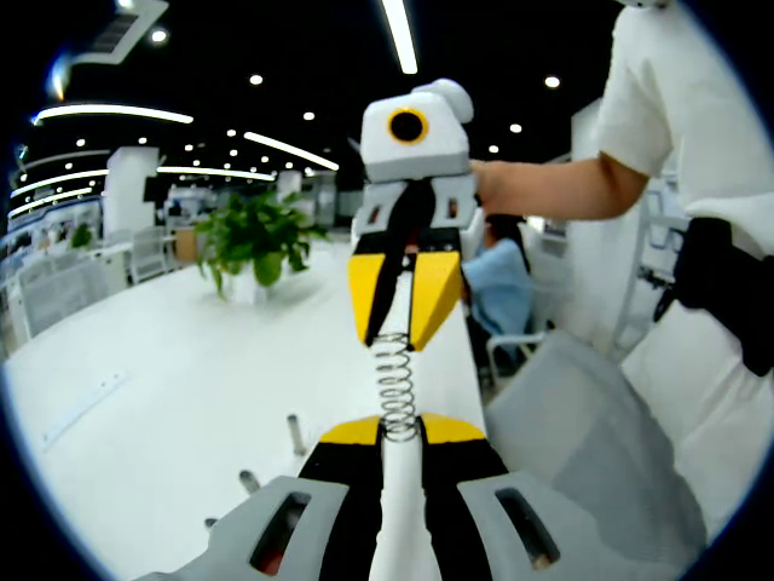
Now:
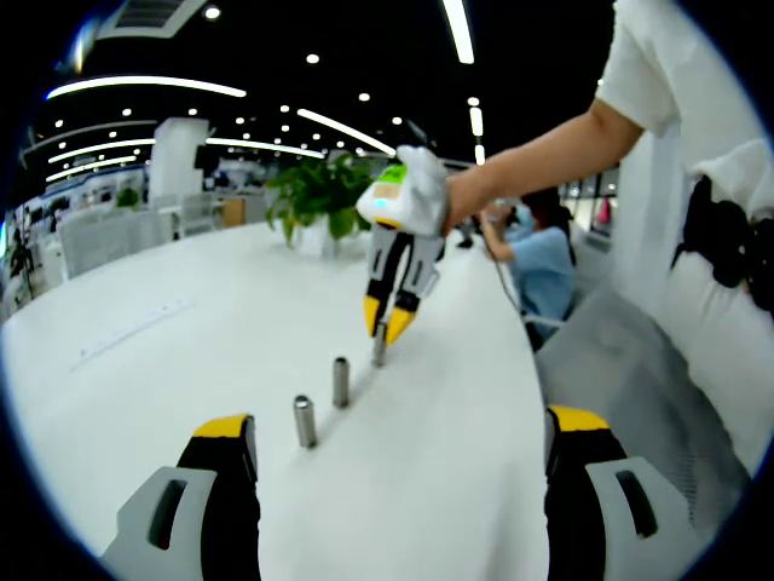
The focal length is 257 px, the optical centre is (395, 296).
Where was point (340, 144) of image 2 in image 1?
[289, 165]
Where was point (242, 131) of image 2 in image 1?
[192, 158]
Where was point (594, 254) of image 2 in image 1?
[550, 260]
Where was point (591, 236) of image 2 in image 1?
[546, 238]
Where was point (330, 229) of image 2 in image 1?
[257, 276]
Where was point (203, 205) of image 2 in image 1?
[154, 240]
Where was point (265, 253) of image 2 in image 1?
[199, 305]
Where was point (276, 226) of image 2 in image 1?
[206, 275]
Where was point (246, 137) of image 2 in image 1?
[196, 164]
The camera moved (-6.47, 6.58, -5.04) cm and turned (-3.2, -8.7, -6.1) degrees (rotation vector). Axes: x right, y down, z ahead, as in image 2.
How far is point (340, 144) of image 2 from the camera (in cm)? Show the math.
Same point in image 1: (289, 165)
Lens distortion: too large to triangulate
Depth ≈ 527.1 cm
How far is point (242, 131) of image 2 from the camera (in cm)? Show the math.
Same point in image 1: (192, 158)
Lens distortion: too large to triangulate
Depth ≈ 414.2 cm
